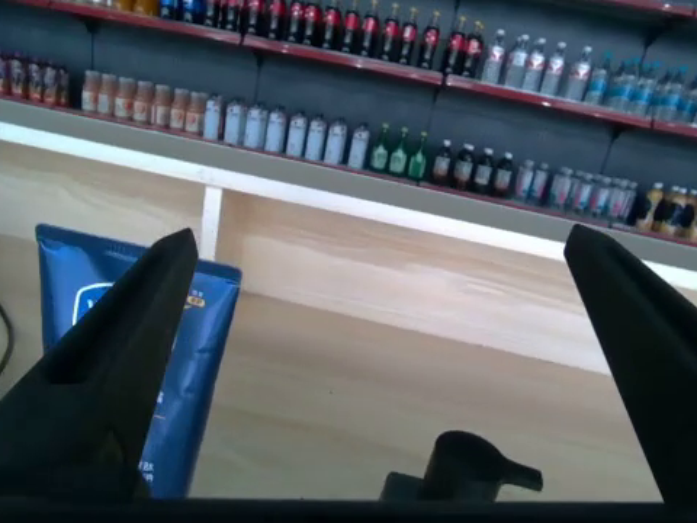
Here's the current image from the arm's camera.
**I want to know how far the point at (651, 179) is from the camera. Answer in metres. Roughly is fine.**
Approximately 1.87 m

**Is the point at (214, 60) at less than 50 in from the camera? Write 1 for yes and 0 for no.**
0

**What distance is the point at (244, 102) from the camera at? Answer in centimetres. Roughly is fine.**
Approximately 204 cm

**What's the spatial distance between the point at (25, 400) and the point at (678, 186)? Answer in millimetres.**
Approximately 2269 mm

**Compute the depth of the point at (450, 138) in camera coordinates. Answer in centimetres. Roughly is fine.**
Approximately 194 cm

